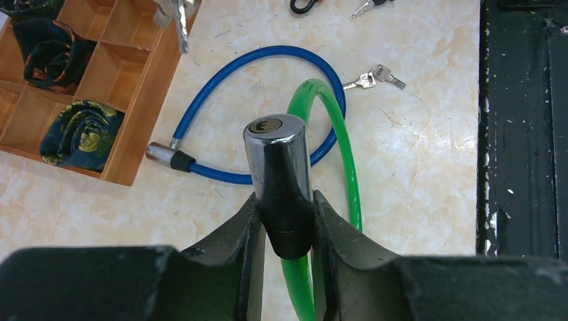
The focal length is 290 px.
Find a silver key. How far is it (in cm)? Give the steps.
Location: (366, 81)
Endpoints: (343, 88), (375, 77)
Apparent size = sqrt((375 - 343)^2 + (88 - 77)^2) = 34 px
Physical size: about 4.1 cm
Distance from the camera = focal length * physical size / apparent size = 290 * 4.1 / 34 = 35.0 cm
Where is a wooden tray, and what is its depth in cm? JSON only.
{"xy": [132, 63], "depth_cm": 41.9}
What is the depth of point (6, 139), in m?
0.38
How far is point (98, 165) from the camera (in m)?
0.34
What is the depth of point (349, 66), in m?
0.36
